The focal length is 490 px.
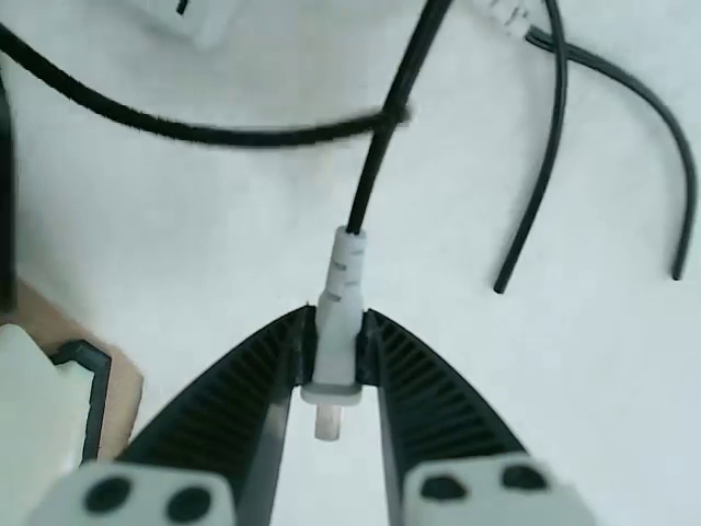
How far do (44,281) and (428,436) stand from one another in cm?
15.4

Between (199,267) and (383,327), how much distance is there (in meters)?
0.084

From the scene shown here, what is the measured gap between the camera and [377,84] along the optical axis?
0.520 feet

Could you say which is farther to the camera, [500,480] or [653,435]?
[653,435]

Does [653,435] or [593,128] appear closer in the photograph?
[593,128]

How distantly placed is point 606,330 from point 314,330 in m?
0.138

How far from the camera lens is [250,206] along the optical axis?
0.562ft

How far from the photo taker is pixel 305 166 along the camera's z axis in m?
0.167

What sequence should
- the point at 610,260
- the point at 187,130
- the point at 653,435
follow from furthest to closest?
the point at 653,435, the point at 610,260, the point at 187,130

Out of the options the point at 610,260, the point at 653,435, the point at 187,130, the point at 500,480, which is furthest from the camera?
the point at 653,435

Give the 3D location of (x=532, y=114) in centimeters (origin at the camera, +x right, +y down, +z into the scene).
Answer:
(5.8, -5.0, 16.7)

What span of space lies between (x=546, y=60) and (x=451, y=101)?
0.032 m

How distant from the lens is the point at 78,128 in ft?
0.513

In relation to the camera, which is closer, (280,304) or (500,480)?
(500,480)

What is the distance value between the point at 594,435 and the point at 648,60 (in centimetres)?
16.1

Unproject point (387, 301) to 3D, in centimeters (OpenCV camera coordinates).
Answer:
(1.0, 1.5, 19.2)

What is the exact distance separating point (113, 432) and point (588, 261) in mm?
204

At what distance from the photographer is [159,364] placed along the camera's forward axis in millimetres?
194

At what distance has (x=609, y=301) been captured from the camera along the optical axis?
0.664 ft

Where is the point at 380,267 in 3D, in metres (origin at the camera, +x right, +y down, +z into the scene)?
(0.008, 0.002, 0.185)

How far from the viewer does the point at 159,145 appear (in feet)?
0.526

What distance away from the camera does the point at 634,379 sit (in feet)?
0.719

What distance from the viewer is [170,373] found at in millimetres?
196
